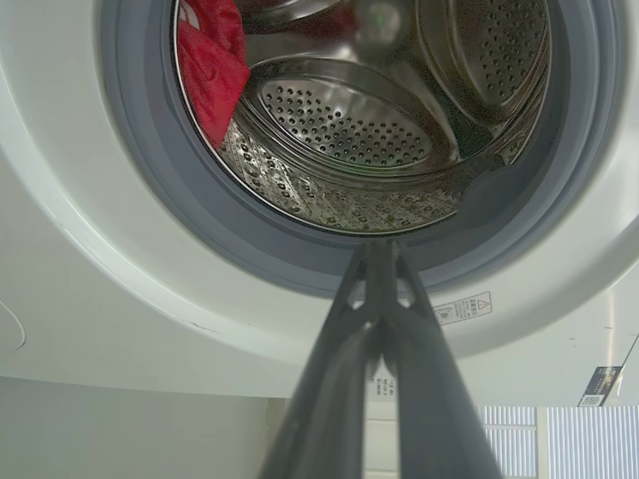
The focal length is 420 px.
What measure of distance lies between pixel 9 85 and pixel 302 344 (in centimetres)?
30.1

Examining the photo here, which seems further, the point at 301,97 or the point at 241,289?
the point at 301,97

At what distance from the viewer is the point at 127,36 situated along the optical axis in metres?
0.285

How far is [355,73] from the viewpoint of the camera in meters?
0.716

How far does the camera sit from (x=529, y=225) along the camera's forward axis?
29.7 cm

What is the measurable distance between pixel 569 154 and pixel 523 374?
0.685ft

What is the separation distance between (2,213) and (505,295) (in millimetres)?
412

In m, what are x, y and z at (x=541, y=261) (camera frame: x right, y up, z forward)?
(0.177, -0.018, 0.313)

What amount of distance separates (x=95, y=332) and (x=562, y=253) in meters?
0.427

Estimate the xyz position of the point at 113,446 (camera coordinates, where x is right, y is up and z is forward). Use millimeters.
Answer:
(-357, -363, 797)

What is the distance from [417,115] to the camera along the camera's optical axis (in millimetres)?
728

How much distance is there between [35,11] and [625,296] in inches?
18.30

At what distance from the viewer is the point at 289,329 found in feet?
1.337

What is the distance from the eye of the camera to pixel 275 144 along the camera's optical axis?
0.721 metres

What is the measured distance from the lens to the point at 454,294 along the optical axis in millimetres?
347

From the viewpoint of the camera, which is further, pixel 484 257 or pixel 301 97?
pixel 301 97

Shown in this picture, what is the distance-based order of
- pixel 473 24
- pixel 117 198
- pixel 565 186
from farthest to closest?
pixel 473 24 > pixel 117 198 > pixel 565 186

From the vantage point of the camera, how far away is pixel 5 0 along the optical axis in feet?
0.931

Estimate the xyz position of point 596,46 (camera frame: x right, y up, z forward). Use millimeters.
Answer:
(166, 117, 224)

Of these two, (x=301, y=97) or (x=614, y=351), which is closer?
(x=614, y=351)

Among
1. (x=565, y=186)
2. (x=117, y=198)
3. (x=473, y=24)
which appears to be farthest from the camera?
(x=473, y=24)

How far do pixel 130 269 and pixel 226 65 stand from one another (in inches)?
7.85

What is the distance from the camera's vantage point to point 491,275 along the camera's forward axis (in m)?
0.331
